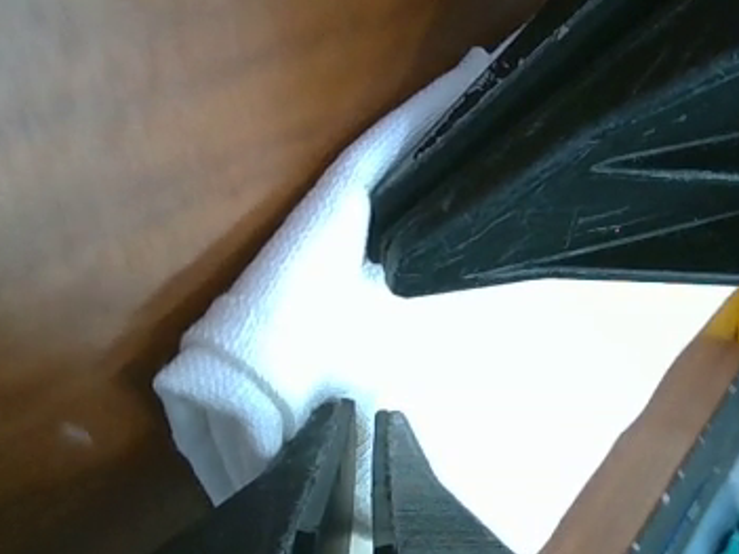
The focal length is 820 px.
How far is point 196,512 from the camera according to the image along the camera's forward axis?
0.448 ft

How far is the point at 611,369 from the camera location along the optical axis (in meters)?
0.265

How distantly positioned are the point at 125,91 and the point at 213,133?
0.051ft

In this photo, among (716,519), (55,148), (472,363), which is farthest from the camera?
(716,519)

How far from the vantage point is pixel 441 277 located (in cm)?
13.4

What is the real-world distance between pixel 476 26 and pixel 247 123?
0.196ft

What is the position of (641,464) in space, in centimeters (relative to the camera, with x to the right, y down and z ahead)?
(13.4, 9.2, 39.6)

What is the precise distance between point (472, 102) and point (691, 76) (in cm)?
3.5

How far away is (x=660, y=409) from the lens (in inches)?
15.30

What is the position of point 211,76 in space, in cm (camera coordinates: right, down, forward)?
(-2.1, -2.7, 11.0)

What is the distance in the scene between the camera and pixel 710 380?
475 mm

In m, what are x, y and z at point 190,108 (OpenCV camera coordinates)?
(-0.023, -0.022, 0.109)

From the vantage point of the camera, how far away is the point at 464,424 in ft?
0.643

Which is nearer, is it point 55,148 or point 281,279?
point 55,148

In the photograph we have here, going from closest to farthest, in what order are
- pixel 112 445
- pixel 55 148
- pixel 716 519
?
pixel 55 148, pixel 112 445, pixel 716 519

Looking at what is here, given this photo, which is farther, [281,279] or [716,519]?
[716,519]

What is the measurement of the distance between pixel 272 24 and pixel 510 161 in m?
0.039

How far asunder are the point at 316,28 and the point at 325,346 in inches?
1.99

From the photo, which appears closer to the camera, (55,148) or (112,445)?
(55,148)

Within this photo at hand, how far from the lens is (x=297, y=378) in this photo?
128mm

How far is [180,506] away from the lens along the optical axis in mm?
133

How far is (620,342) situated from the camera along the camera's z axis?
264 millimetres

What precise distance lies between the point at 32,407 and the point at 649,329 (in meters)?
0.227
